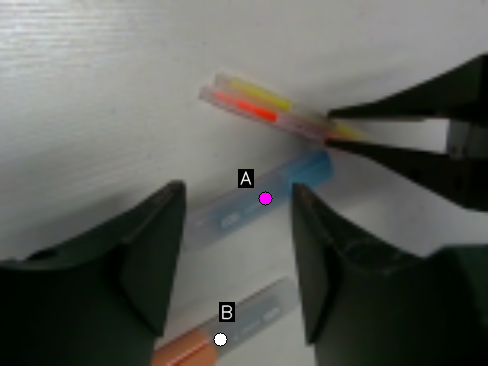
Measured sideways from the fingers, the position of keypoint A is 15mm to the right.
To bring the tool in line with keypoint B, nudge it left.
